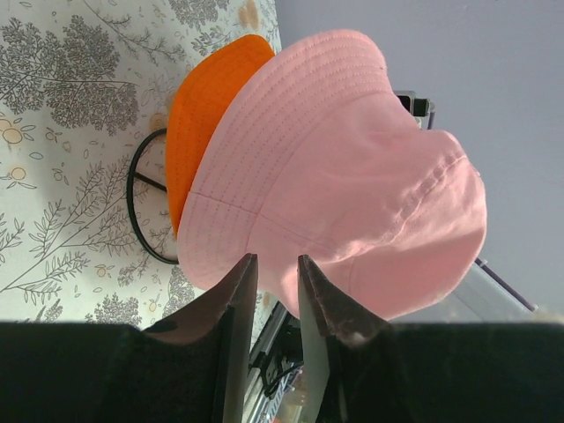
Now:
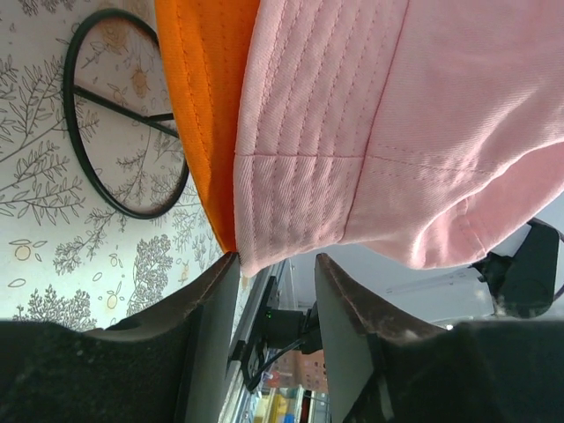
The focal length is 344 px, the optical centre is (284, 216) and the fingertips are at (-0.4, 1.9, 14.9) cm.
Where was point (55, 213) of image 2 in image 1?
[119, 249]
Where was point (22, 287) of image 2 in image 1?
[100, 293]
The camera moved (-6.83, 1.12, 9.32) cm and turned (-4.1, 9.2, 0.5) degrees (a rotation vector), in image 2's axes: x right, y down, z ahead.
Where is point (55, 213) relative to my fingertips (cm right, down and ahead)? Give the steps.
In image 1: (119, 249)
Lens distortion: small
With the camera's turn undone = (119, 249) rotated by (4.1, -9.2, -0.5) degrees = (46, 228)
Disparity in y = 228 − 213 = 15 px
Pixels from centre = 228 − 216 = 12 px
Depth = (focal length × move down − pixels from centre × move ahead) / disparity = (344 × 1.12 − 12 × 9.32) / 15 = (385.28 − 111.84) / 15 = 273.44 / 15 = 18.2 cm
Right of the camera ≈ -12.3 cm
Down from the camera ≈ -0.2 cm
From the fingertips = (right, down, depth) − fingertips = (-12.3, -0.2, 18.2) − (-0.4, 1.9, 14.9) = (-11.9, -2.1, 3.3) cm
Between the fingers? no
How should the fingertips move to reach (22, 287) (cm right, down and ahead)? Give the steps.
In image 1: (100, 293)
Lens distortion: small, but there's too little parallax to triangulate reliably
Estimated depth ≈ 16.1 cm
Right of the camera ≈ -12.4 cm
Down from the camera ≈ 3.4 cm
From the fingertips = (right, down, depth) − fingertips = (-12.4, 3.4, 16.1) − (-0.4, 1.9, 14.9) = (-12.0, 1.5, 1.2) cm
Between the fingers? no
